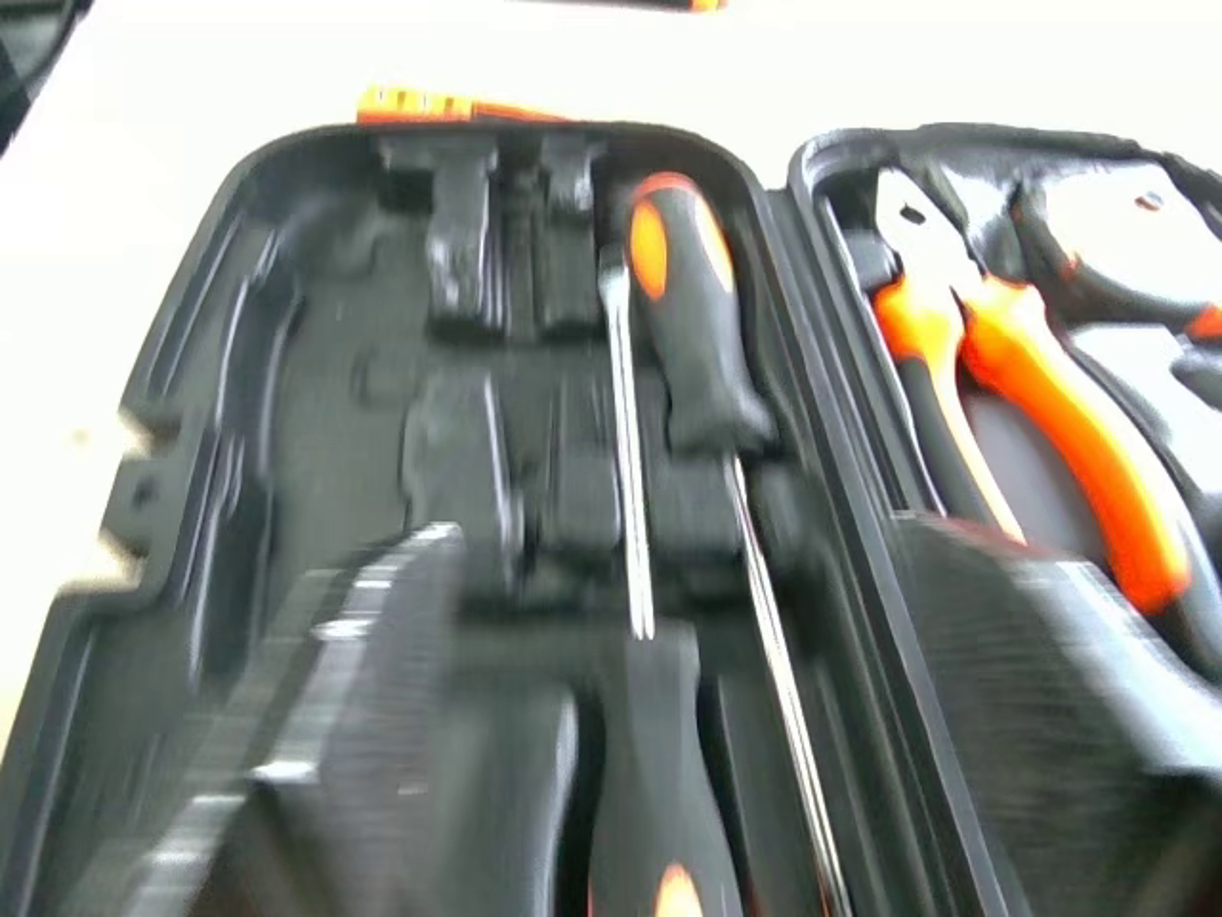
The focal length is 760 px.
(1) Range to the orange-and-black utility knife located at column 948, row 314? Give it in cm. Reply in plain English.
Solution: Depth: 17.5 cm.
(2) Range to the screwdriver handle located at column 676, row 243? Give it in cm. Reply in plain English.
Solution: Depth: 18.5 cm.
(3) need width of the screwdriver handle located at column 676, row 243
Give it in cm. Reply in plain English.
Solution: 2.1 cm, roughly.
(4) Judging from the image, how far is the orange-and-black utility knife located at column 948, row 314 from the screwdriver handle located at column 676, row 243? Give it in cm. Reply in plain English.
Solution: They're about 6.6 cm apart.
